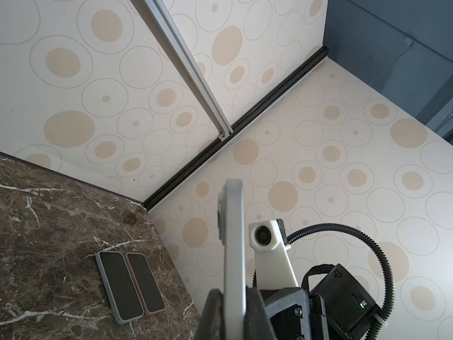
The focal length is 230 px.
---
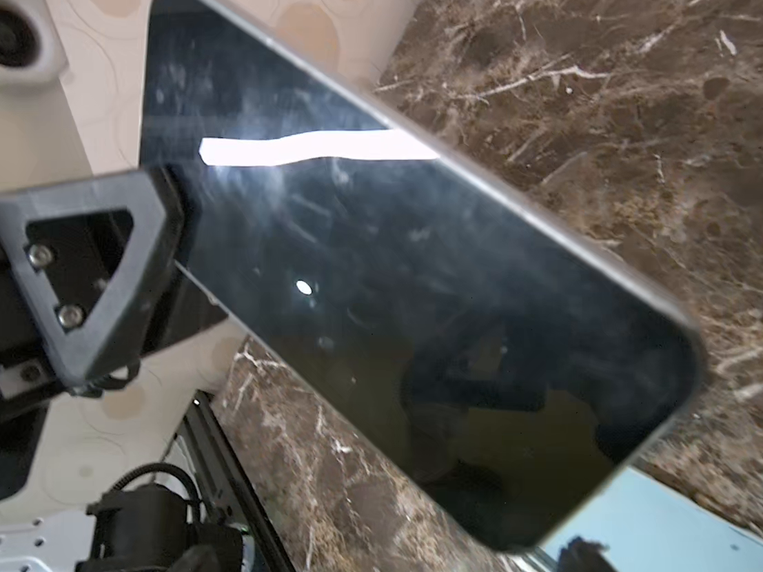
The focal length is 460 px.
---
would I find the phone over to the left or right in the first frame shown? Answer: Left
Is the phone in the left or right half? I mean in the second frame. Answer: Right
